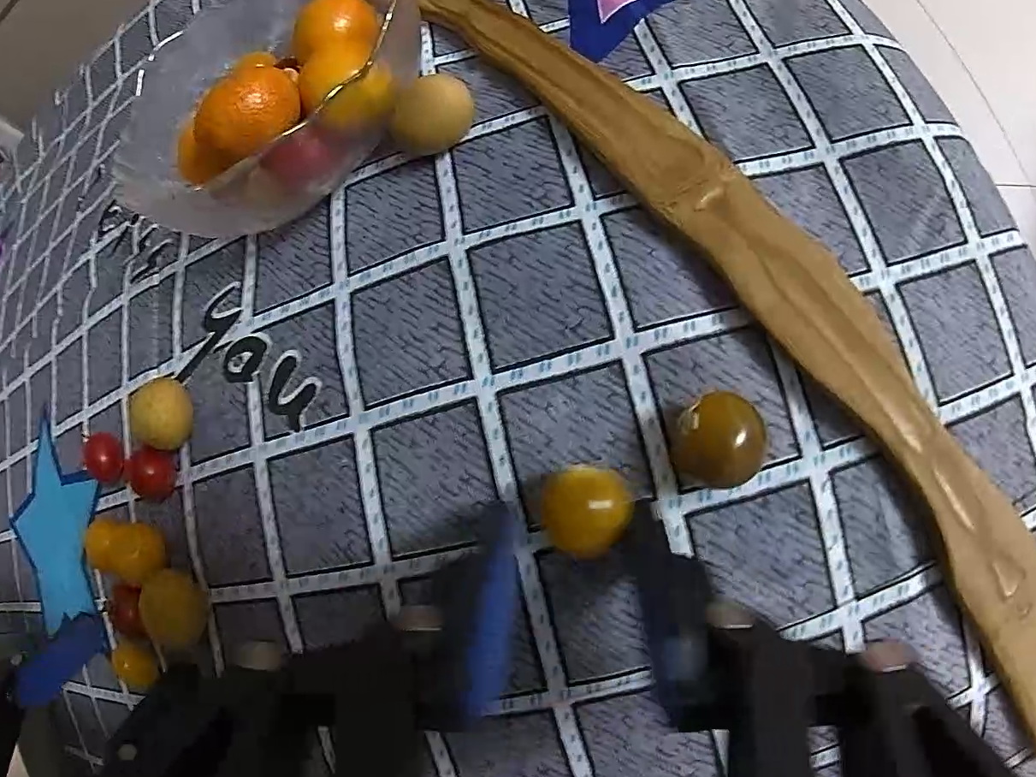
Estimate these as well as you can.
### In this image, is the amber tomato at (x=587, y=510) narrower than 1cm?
no

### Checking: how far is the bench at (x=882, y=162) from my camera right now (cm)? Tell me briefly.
It's roughly 13.3cm from the lens.

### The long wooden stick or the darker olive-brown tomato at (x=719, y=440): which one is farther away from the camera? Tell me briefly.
Farther: the long wooden stick

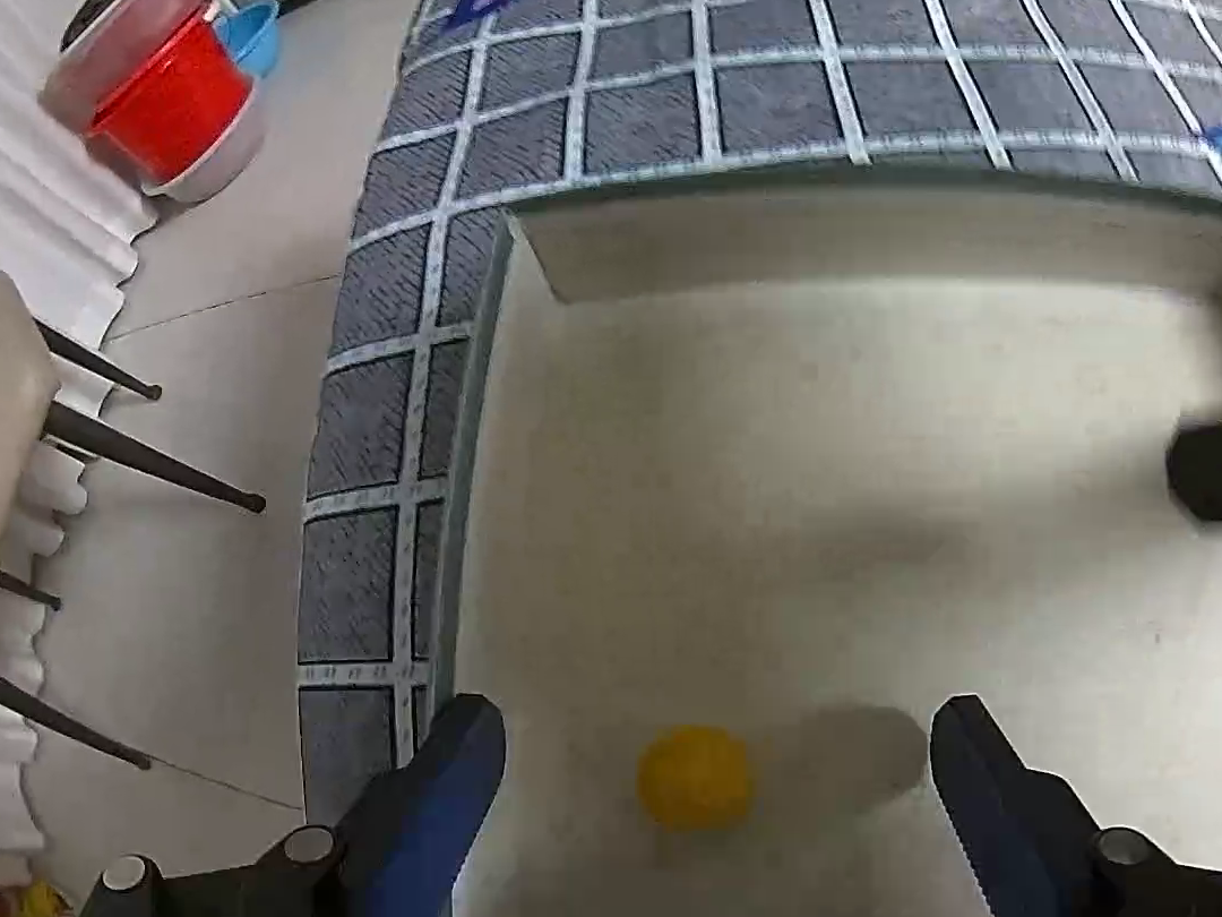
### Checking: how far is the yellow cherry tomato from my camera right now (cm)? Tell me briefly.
It's roughly 11.4cm from the lens.

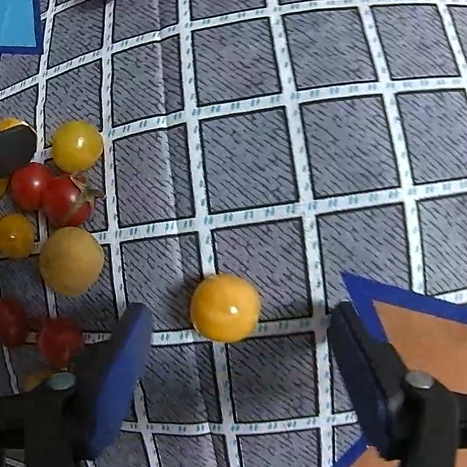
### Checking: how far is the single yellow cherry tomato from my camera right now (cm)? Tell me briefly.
It's roughly 11.5cm from the lens.

